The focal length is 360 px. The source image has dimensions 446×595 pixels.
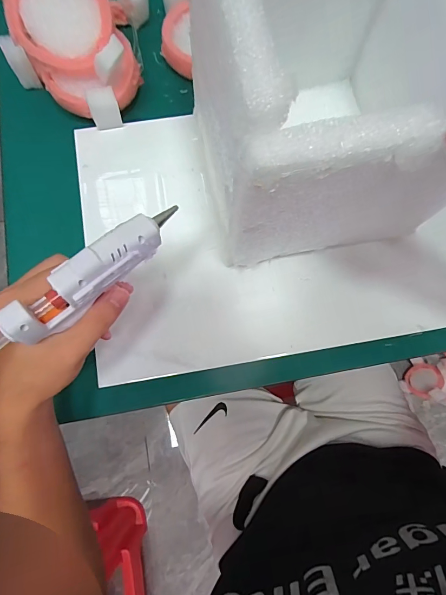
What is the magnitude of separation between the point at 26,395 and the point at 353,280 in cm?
33.3

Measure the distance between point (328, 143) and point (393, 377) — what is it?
46.8cm

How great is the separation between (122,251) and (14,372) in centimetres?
12.0

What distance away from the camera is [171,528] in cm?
105.1

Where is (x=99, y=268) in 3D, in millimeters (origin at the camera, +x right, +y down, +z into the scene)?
(-81, -19, 241)

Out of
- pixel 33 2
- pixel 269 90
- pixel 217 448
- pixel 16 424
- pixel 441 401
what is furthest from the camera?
pixel 441 401

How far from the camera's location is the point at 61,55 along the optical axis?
37.7 cm

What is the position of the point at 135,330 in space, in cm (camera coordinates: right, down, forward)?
(-9.0, 3.5, 37.6)

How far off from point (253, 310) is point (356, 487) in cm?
24.9

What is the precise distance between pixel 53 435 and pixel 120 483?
0.910 m

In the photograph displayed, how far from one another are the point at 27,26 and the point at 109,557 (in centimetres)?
104.4

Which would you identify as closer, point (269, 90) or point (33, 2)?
point (269, 90)

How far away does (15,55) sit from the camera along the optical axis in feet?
1.361

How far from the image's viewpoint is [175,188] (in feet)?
1.355

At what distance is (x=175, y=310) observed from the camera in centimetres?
38.6

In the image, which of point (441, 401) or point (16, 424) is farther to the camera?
point (441, 401)

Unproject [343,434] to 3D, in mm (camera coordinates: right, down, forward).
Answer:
(167, 190, 487)

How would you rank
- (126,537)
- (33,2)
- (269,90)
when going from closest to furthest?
(269,90) < (33,2) < (126,537)

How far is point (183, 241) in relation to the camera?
397mm

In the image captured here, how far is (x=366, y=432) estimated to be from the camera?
485 millimetres

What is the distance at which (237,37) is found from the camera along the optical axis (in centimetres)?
18.3

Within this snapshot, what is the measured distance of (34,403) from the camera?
274 mm

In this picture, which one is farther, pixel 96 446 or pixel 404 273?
pixel 96 446
